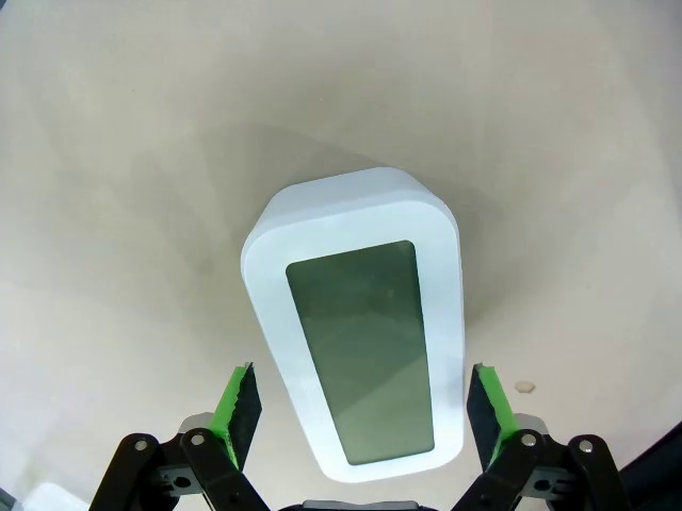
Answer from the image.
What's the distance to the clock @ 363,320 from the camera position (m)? 0.13
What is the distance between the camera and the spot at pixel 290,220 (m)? 0.11
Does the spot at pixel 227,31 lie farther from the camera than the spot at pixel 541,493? yes
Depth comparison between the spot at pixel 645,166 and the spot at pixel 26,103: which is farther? spot at pixel 645,166
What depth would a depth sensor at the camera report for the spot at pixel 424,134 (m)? 0.15
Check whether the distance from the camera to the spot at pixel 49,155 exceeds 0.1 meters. yes
